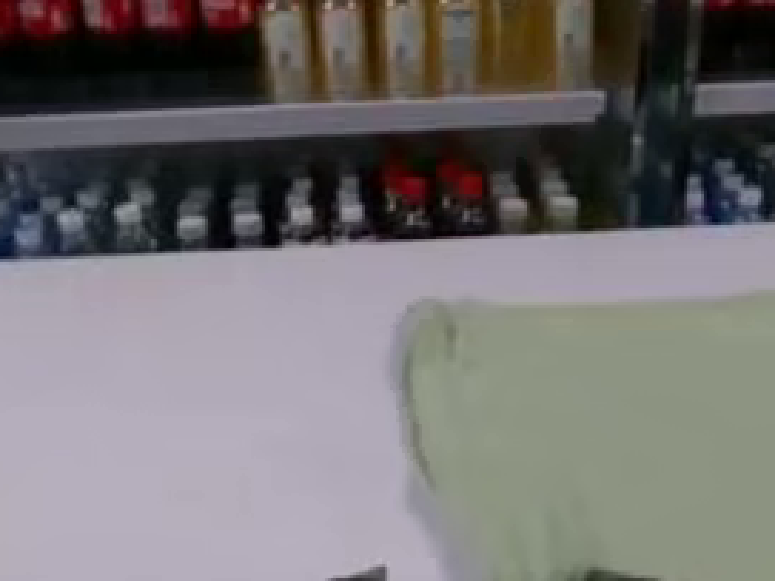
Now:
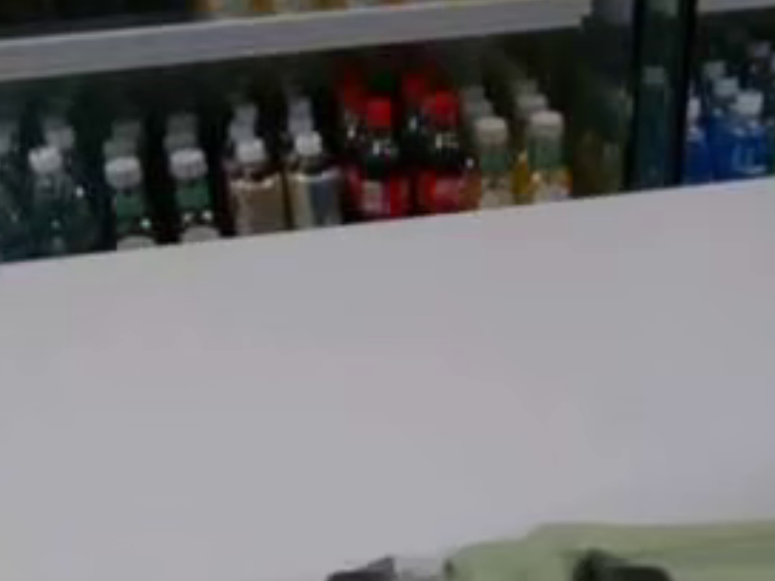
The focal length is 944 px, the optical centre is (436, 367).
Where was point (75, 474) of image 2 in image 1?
[105, 369]
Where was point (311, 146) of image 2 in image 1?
[355, 214]
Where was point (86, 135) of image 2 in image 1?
[164, 196]
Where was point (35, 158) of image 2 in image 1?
[120, 212]
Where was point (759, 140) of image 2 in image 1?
hidden
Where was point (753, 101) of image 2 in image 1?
[754, 195]
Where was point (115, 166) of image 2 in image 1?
[185, 223]
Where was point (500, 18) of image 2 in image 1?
[522, 112]
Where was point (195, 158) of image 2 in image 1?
[254, 219]
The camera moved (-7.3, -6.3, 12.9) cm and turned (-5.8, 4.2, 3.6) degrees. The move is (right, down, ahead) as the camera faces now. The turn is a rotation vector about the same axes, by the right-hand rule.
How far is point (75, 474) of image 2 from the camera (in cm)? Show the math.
Same point in image 1: (105, 369)
Lens distortion: small
Corrected for the turn = (105, 369) rotated by (5.8, -4.2, -3.6) degrees = (21, 296)
Disparity in y = 296 - 474 = -178 px
Pixels from centre = 296 - 367 = -71 px
Depth = (focal length * move down - pixels from centre * move ahead) / disparity = (944 * (-6.3) - (-71) * 12.9) / (-178) = (-5947.2 - (-915.9)) / (-178) = -5031.3 / (-178) = 28.3 cm
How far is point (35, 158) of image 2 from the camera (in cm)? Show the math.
Same point in image 1: (120, 212)
Lens distortion: small
Corrected for the turn = (120, 212) rotated by (5.8, -4.2, -3.6) degrees = (20, 130)
Disparity in y = 130 - 158 = -28 px
Pixels from centre = 130 - 367 = -237 px
Depth = (focal length * move down - pixels from centre * move ahead) / disparity = (944 * (-6.3) - (-237) * 12.9) / (-28) = (-5947.2 - (-3057.3)) / (-28) = -2889.9 / (-28) = 103.2 cm
